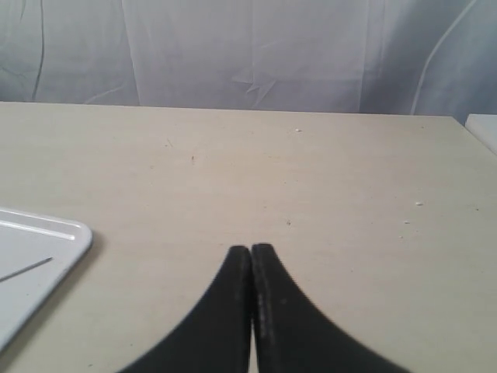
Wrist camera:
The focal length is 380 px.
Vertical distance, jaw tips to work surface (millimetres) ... 180
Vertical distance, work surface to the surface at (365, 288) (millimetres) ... 0
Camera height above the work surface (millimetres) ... 271
